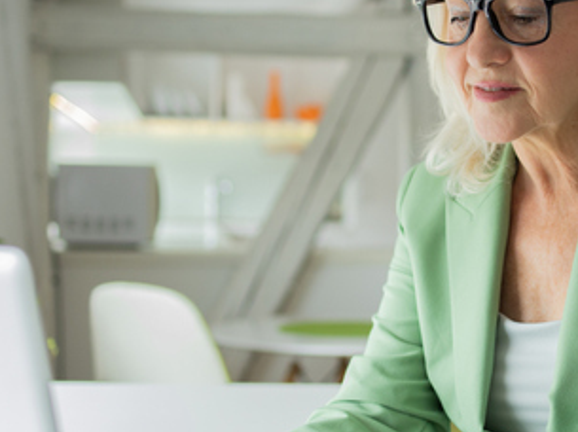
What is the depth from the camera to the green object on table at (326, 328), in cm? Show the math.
Edge pixels: (281, 328), (371, 329)
True size parallel to the image plane ≈ 35.9 cm
Size in pixels = √((371 − 281)² + (329 − 328)²) = 90 px
Focal length ≈ 1030 px
Depth = focal length × true size ÷ size in pixels = 1030 × 35.9 ÷ 90 = 410.9 cm
